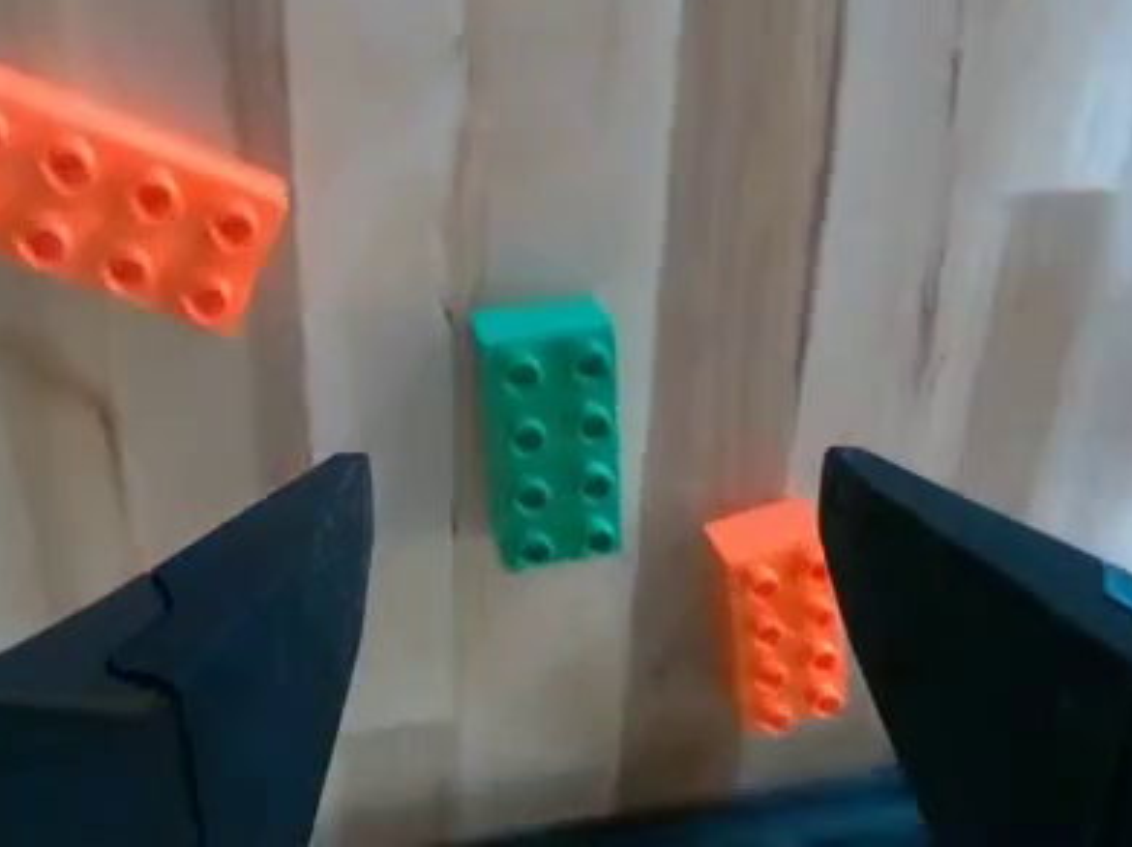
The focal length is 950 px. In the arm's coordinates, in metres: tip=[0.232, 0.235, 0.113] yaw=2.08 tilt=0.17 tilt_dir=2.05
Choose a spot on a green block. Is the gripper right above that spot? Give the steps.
Green block: at (547, 430)
Where the gripper would land: (474, 219)
Error right in the picture: about 0.014 m
Error up in the picture: about -0.048 m
Picture right, in the arm's axes = (cos(yaw), sin(yaw)) = (cos(2.08), sin(2.08)) = (-0.487, 0.873)
Picture up, in the arm's axes = (-sin(yaw), cos(yaw)) = (-0.873, -0.487)
Move = error right * picture right + error up * picture up = 0.014 * (-0.487, 0.873) + (-0.048) * (-0.873, -0.487) = (0.035, 0.036) m
Goal = tip + move = (0.232, 0.235) + (0.035, 0.036) = (0.267, 0.271) m
Length of the move = sqrt(0.035^2 + 0.036^2) = 0.050 m
Lined up (within 0.02 m)? 0.050 >= 0.02, so no
